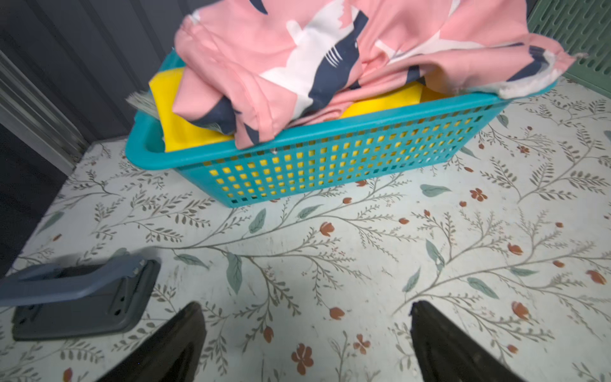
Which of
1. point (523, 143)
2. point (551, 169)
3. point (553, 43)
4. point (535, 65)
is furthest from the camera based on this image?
point (523, 143)

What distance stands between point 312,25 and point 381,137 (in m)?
0.099

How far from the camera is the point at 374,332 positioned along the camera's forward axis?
16.6 cm

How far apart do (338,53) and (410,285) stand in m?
0.186

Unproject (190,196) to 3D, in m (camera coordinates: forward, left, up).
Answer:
(0.264, 0.142, -0.008)

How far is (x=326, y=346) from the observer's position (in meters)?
0.164

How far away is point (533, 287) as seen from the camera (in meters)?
0.177

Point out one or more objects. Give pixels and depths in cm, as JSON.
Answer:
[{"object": "shorts", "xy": [298, 50], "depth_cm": 14.7}, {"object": "basket", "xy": [330, 158], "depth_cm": 20.0}, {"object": "yellow cloth", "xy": [178, 125], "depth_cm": 16.8}]

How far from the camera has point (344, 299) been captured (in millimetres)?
183

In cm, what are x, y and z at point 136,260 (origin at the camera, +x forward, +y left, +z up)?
(19.0, 15.0, -5.9)

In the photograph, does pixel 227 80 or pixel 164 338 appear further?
pixel 227 80

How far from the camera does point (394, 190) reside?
247 mm

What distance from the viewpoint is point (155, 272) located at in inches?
8.13

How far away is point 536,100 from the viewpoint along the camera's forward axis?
1.084 ft

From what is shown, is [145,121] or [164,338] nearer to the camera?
[164,338]

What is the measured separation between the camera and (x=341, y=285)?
0.189m

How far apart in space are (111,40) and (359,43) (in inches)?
13.71

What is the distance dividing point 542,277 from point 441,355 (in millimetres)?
189
